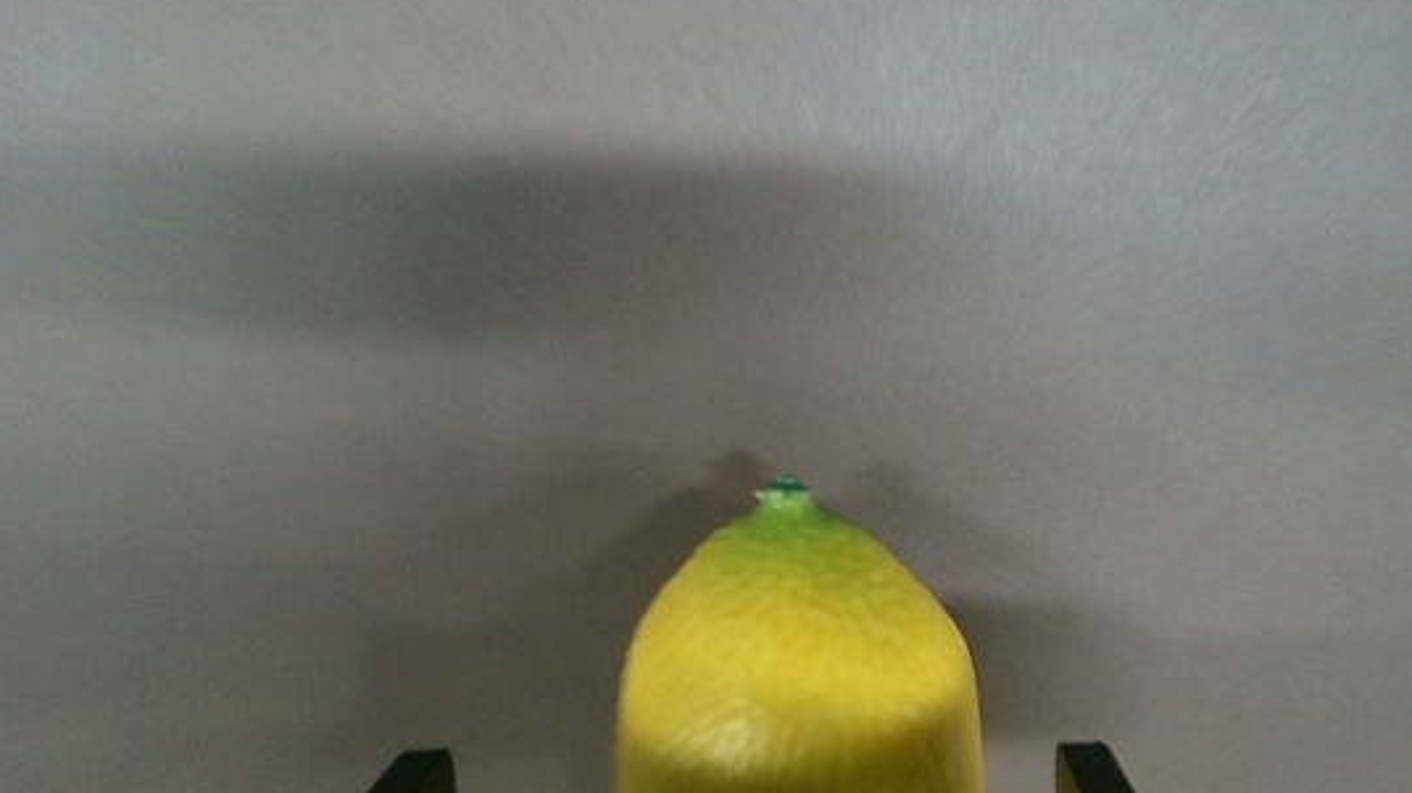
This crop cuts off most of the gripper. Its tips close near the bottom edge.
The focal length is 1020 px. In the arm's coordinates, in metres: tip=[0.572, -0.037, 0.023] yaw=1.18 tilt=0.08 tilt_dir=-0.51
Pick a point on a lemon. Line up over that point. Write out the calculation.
Lemon: pixel (799, 738)
Spot straight below the gripper: (758, 757)
Offset right in the image ≈ 0.008 m
Offset up in the image ≈ 0.018 m
Image right, in the arm's axes = (cos(yaw), sin(yaw)) = (cos(1.18), sin(1.18)) = (0.381, 0.925)
Image up, in the arm's axes = (-sin(yaw), cos(yaw)) = (-0.925, 0.381)
Move = offset right * image right + offset up * image up = 0.008 * (0.381, 0.925) + 0.018 * (-0.925, 0.381) = (-0.014, 0.014) m
Goal = tip + move = (0.572, -0.037) + (-0.014, 0.014) = (0.558, -0.023) m
Length of the move = sqrt((-0.014)^2 + 0.014^2) = 0.01980 m
Lined up to begin with (within 0.02 m)? 0.01980 < 0.02, so yes
